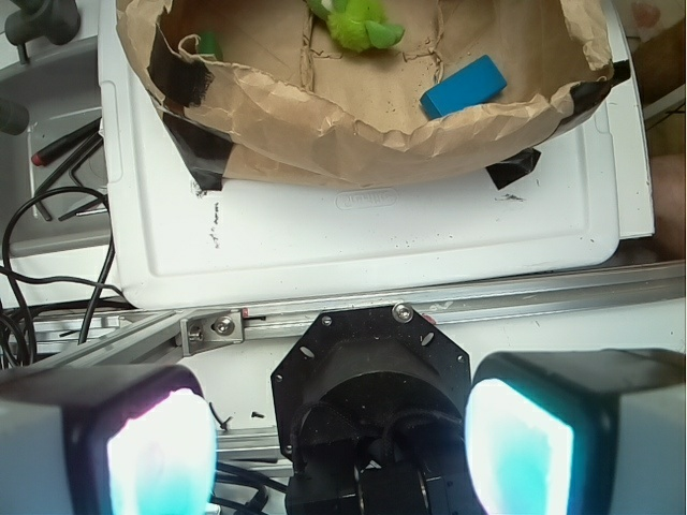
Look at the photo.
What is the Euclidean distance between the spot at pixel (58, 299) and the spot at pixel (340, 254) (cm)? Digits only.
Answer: 24.8
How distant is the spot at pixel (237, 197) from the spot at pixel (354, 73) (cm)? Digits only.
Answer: 14.0
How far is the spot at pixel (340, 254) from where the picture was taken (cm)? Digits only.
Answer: 29.2
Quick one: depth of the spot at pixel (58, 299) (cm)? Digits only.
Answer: 29.4
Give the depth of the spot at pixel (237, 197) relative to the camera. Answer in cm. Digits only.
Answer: 29.4
